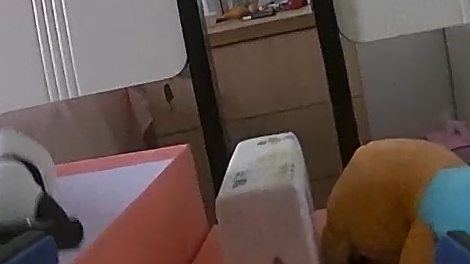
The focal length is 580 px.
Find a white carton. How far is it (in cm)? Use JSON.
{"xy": [268, 234], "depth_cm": 35.5}
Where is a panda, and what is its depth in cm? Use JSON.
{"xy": [10, 180], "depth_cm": 25.2}
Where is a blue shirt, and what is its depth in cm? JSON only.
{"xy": [463, 211], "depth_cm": 31.4}
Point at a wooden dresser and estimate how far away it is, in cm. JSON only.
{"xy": [268, 62], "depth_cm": 103.5}
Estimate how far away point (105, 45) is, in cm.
59.9
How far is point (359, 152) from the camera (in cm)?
42.1
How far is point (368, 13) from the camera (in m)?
0.55
